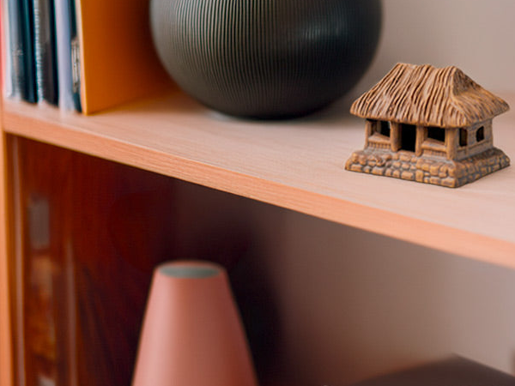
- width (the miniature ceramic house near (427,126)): 93 millimeters
